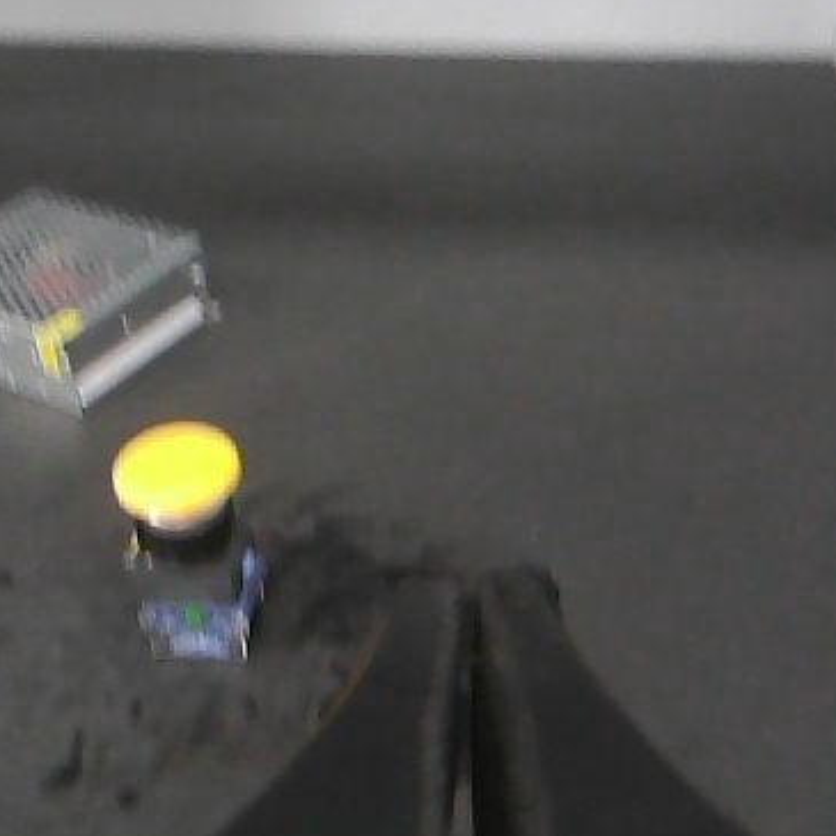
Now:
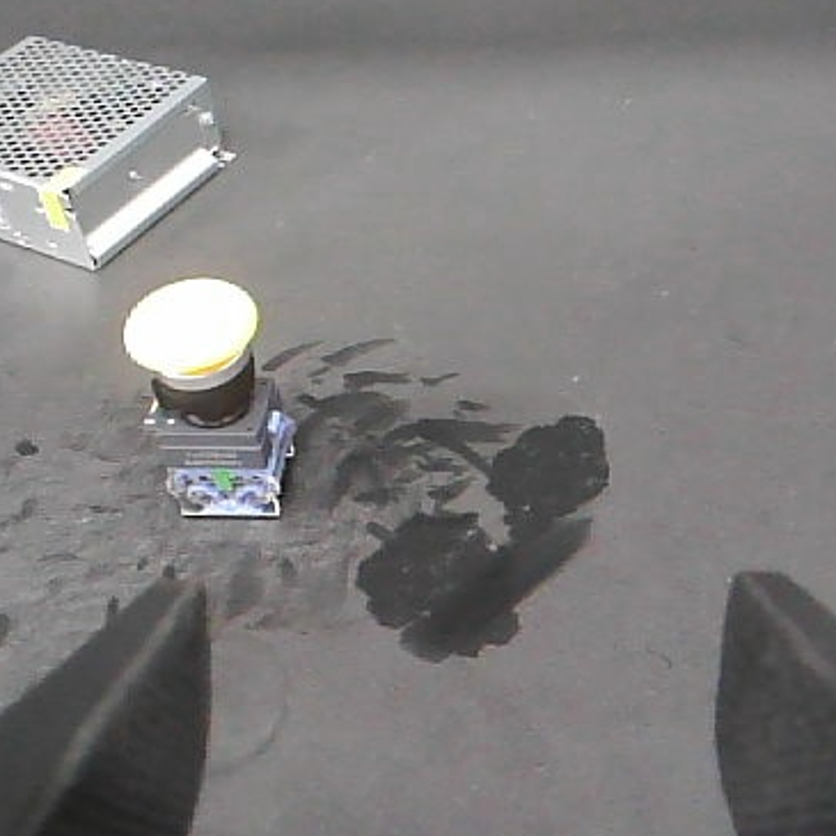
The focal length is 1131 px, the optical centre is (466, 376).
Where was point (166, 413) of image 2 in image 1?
[144, 550]
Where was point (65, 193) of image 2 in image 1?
[58, 336]
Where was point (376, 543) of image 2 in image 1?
[338, 685]
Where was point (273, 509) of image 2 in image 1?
[240, 647]
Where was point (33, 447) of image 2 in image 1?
[10, 578]
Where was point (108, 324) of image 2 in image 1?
[91, 462]
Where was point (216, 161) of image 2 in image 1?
[203, 314]
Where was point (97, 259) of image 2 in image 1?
[84, 400]
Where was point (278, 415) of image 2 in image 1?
[251, 556]
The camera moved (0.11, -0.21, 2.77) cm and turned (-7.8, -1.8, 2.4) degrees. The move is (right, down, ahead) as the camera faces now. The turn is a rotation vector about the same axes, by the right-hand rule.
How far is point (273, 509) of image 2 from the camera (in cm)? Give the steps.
Same point in image 1: (240, 647)
Lens distortion: small
With the camera's turn undone = (240, 647) rotated by (7.8, 1.8, -2.4) degrees = (290, 496)
Disparity in x = 290 - 273 = 17 px
Pixels from centre = 290 - 466 = -176 px
Depth = (focal length * move right - pixels from centre * move ahead) / disparity = (1131 * 0.11 - (-176) * 2.77) / 17 = (124.41 - (-487.52)) / 17 = 611.93 / 17 = 36.0 cm
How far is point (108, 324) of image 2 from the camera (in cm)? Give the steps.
Same point in image 1: (91, 462)
Lens distortion: small
With the camera's turn undone = (91, 462) rotated by (7.8, 1.8, -2.4) degrees = (131, 322)
Disparity in x = 131 - 108 = 23 px
Pixels from centre = 131 - 466 = -335 px
Depth = (focal length * move right - pixels from centre * move ahead) / disparity = (1131 * 0.11 - (-335) * 2.77) / 23 = (124.41 - (-927.95)) / 23 = 1052.36 / 23 = 45.8 cm
